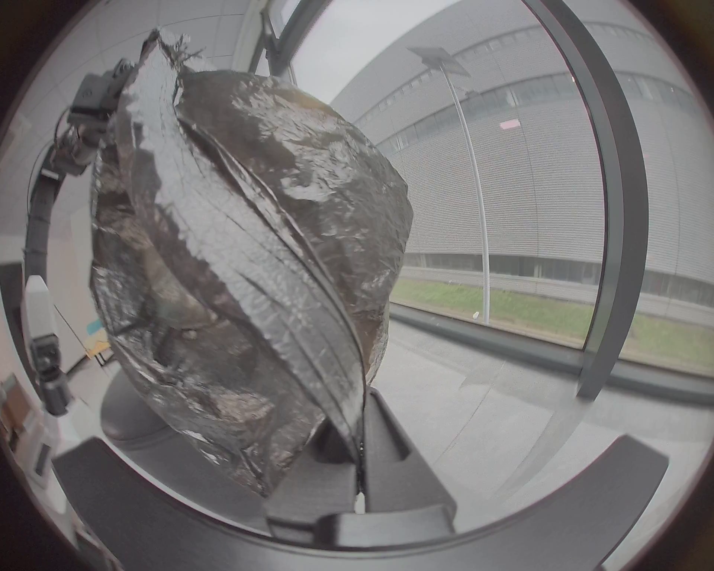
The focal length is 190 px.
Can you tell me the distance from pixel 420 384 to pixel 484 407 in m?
0.203

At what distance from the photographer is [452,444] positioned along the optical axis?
1.139 ft

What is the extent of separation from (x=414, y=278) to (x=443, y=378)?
45.0 cm

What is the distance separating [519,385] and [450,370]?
0.721 ft

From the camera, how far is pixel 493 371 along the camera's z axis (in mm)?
492

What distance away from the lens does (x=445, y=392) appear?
1.609 ft

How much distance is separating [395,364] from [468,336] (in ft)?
0.998

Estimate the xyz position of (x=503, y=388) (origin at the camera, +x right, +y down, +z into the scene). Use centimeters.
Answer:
(42.1, 29.2, 42.8)

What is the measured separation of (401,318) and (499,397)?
55.6 cm

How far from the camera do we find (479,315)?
0.671m

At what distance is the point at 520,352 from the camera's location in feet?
1.679

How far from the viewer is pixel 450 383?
20.22 inches

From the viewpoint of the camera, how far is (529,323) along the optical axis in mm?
532

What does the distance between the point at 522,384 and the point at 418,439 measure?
0.339 metres

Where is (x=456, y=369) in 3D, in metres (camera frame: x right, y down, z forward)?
(0.327, 0.270, 0.556)

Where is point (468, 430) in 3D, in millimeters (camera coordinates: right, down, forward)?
(276, 355, 365)

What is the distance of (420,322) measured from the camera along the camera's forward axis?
2.713 ft

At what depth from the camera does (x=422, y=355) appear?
2.176 ft
